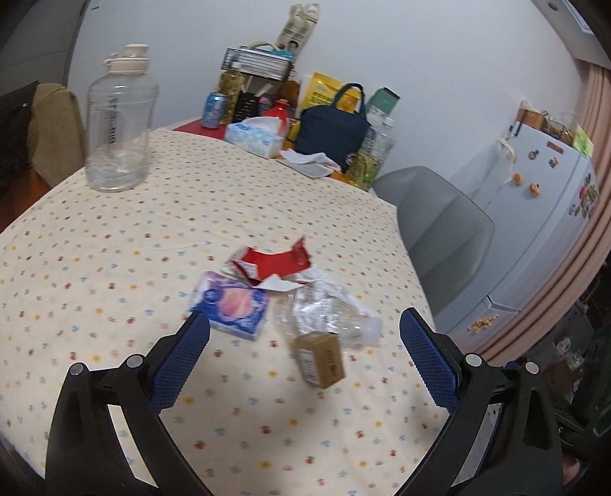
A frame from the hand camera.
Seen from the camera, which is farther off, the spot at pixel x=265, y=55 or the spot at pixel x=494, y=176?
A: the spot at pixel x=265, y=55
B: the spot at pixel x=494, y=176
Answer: B
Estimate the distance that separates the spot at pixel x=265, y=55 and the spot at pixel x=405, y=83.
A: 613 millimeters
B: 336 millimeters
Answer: A
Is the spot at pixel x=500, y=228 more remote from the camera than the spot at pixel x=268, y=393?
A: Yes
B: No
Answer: A
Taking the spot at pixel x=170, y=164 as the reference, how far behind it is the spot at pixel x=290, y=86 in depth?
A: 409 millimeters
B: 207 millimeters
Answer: A
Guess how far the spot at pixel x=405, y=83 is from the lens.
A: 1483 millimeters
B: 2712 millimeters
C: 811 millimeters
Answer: C
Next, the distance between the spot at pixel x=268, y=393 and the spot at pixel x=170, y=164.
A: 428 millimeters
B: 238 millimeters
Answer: A
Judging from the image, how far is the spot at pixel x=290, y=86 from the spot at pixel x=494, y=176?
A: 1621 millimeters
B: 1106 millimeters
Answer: B
